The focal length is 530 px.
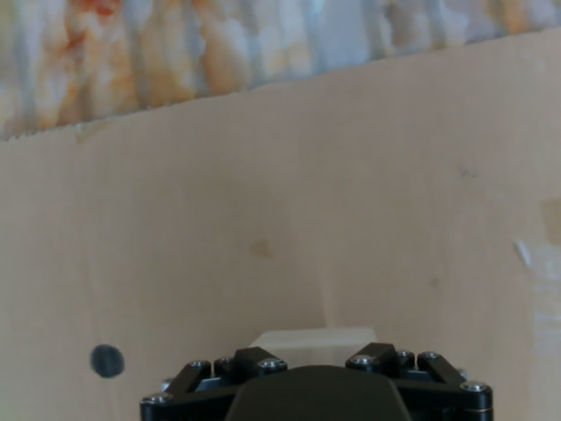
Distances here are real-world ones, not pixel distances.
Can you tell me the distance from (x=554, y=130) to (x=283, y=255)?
0.188 m

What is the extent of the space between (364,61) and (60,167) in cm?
21.4

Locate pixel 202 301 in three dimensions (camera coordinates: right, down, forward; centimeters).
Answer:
(-5.0, 5.8, 34.3)

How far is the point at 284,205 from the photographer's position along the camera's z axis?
341 millimetres

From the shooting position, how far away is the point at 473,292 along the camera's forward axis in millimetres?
320

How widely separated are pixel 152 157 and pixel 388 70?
0.165 meters

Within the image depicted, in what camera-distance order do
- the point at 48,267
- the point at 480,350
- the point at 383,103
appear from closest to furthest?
the point at 480,350
the point at 383,103
the point at 48,267

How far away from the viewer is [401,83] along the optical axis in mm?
337

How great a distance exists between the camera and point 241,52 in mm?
360

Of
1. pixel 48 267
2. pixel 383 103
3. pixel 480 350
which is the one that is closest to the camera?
pixel 480 350

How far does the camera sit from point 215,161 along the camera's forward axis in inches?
13.79

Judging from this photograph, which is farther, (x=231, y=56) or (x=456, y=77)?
(x=231, y=56)

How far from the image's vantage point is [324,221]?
0.336m

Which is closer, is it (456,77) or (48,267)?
(456,77)

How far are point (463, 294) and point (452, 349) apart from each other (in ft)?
0.113

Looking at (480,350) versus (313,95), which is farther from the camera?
(313,95)

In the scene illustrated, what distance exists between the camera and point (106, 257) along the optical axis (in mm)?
355

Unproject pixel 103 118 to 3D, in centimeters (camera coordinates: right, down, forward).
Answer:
(-11.9, -6.2, 36.8)

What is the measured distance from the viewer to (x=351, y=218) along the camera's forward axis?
33.4 cm

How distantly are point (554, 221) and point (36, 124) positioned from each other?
0.347m

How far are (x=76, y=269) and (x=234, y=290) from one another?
0.346ft

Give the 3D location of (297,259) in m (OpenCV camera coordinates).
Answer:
(0.011, 0.031, 0.337)

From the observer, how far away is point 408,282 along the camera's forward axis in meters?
0.326
